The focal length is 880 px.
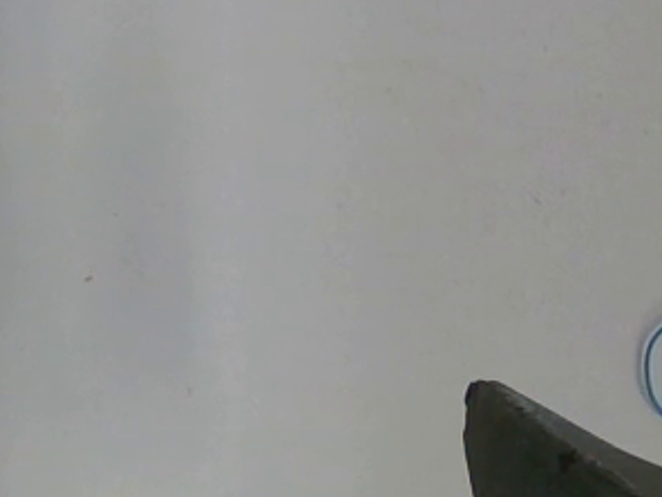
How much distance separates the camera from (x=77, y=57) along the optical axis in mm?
315

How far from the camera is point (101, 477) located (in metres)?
0.31

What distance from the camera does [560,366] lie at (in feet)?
1.26

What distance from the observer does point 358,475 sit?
349mm

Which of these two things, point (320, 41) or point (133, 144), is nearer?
point (133, 144)

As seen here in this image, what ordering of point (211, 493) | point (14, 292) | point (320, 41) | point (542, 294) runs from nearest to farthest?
point (14, 292)
point (211, 493)
point (320, 41)
point (542, 294)

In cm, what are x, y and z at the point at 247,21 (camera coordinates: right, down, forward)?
(-3.3, -8.7, 33.9)

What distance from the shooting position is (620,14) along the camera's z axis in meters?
0.40

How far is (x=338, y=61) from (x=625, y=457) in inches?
10.36

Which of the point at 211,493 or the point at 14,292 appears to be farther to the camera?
the point at 211,493

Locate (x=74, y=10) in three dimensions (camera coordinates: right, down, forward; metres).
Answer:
(-0.094, -0.087, 0.315)

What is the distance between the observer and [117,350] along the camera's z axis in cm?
31.5

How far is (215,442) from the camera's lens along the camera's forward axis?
32.7cm

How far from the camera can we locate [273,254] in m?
0.34

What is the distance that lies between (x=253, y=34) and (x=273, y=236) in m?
0.08

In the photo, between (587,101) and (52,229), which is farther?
(587,101)

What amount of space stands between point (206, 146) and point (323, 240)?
0.06 metres

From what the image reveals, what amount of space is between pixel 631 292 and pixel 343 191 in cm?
14.1

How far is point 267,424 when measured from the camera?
0.34 metres

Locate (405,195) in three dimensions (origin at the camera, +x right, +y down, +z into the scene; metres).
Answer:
(0.029, -0.021, 0.361)

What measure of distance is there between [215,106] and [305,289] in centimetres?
7.9

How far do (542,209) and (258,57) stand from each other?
137mm

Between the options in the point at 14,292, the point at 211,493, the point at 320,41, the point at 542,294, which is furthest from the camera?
the point at 542,294
